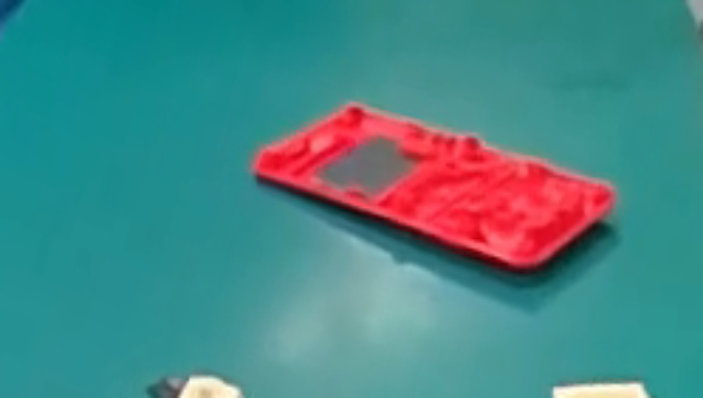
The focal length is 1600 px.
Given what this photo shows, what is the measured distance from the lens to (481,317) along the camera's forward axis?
1.730 ft

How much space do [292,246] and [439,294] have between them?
68mm

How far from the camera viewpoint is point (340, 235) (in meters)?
0.56

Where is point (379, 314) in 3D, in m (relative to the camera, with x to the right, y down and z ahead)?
(0.010, 0.040, 0.560)

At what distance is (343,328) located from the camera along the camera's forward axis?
1.879 ft

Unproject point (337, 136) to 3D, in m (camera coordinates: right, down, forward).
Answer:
(-0.005, -0.023, 0.607)

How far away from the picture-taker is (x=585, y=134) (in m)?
0.68

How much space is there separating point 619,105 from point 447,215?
0.16 m

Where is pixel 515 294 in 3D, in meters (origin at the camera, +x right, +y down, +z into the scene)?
(0.053, 0.031, 0.520)

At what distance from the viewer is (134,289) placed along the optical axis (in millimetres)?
636

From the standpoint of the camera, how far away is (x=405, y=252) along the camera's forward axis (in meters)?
0.55

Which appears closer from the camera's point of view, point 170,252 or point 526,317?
point 526,317

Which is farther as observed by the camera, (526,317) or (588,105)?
(588,105)

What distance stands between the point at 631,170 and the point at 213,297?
0.18 metres

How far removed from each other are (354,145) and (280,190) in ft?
0.13

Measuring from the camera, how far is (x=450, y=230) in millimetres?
541

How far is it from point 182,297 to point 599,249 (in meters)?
0.17

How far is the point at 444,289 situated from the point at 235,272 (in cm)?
9.9

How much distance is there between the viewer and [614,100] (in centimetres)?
67.7

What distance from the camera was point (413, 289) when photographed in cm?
54.5
